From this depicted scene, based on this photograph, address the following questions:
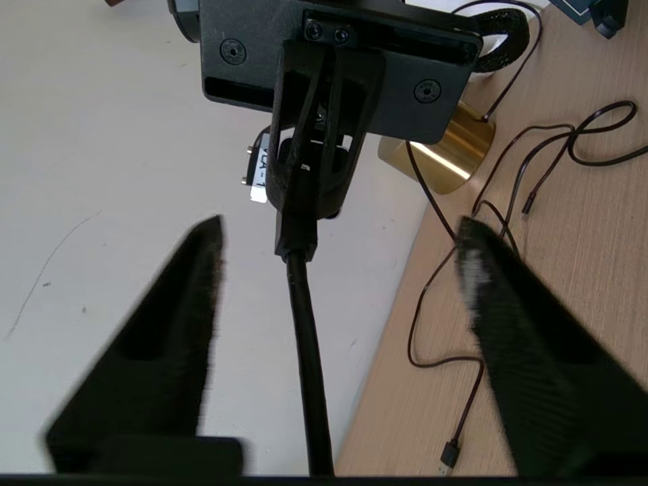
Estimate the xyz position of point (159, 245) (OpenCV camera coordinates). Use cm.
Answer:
(-20.6, 0.3, 53.0)

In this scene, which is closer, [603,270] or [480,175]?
[603,270]

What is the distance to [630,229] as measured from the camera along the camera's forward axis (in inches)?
12.65

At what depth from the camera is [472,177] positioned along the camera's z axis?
0.563 metres

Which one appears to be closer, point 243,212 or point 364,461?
point 364,461

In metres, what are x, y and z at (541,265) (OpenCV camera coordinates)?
(0.188, 0.020, 0.385)

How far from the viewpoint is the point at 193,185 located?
563 millimetres

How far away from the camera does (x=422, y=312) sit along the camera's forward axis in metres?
0.516

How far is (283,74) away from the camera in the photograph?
0.163 meters

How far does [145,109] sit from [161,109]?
21 millimetres

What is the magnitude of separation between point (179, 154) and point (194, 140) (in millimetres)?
28

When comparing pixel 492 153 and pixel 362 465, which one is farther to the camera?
pixel 492 153

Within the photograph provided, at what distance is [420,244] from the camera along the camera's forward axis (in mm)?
604

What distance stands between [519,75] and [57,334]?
2.159 feet

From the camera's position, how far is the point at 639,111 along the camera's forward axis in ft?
1.216

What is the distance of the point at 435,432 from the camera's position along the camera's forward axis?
0.392 meters

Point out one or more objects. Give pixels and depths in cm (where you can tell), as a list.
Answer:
- cable (306, 350)
- gold cylinder (437, 155): 56.3 cm

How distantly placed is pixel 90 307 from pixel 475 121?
20.74 inches
